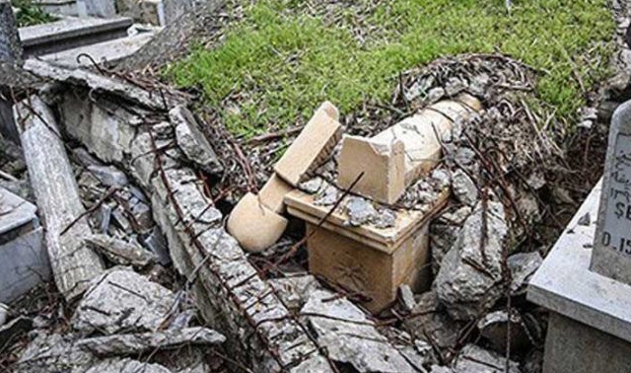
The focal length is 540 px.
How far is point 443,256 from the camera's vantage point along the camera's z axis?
10.2ft

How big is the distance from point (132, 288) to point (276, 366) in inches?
42.7

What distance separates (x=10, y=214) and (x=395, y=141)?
9.21 ft

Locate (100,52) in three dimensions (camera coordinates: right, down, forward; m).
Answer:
(-2.72, -1.72, 7.16)

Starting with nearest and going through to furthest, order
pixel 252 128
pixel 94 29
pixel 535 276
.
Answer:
1. pixel 535 276
2. pixel 252 128
3. pixel 94 29

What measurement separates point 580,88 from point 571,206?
99cm

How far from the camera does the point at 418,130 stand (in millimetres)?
3255

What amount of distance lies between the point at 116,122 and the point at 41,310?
1428 millimetres

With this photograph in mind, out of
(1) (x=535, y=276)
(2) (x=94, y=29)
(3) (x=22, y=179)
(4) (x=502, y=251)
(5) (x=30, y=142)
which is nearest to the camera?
(1) (x=535, y=276)

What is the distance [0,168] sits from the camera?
19.7ft

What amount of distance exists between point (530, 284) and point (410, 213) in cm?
78

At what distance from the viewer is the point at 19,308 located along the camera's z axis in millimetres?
3928

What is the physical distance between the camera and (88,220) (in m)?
4.07

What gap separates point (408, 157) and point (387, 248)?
0.58 m

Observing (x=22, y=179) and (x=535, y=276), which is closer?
(x=535, y=276)

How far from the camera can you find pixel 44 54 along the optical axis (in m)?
8.28

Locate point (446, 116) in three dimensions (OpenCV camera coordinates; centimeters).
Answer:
(86, -46, 344)

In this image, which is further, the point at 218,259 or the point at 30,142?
the point at 30,142

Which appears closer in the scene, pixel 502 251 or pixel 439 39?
pixel 502 251

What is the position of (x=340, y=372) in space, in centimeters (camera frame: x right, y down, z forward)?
(13, 85, 256)

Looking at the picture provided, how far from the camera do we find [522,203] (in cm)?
336

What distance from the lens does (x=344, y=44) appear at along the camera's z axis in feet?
16.2

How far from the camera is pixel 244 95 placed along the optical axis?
4.38 m
